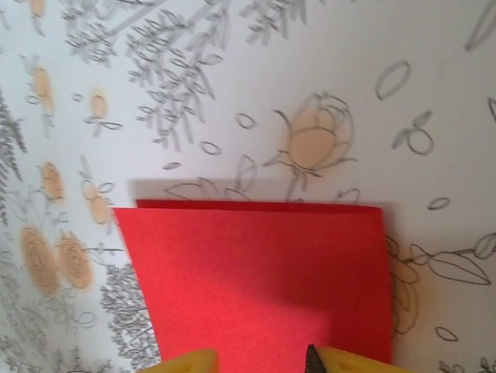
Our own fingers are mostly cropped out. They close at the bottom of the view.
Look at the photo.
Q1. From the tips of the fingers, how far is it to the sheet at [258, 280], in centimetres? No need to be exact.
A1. 3 centimetres.

